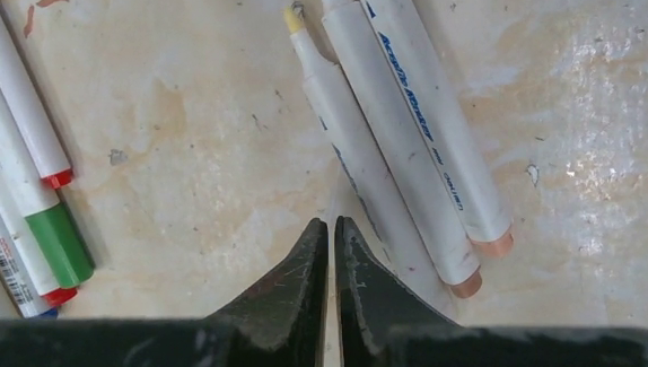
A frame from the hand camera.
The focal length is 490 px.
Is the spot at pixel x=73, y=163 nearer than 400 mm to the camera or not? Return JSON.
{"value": true}
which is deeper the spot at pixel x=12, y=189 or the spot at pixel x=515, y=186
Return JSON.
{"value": "spot at pixel x=12, y=189"}
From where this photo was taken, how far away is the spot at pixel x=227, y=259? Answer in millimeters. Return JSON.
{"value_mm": 176}
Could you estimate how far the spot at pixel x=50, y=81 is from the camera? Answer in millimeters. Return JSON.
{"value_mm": 173}
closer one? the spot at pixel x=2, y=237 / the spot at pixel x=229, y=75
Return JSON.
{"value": "spot at pixel x=229, y=75"}
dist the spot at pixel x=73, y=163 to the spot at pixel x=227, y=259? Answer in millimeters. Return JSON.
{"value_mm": 67}
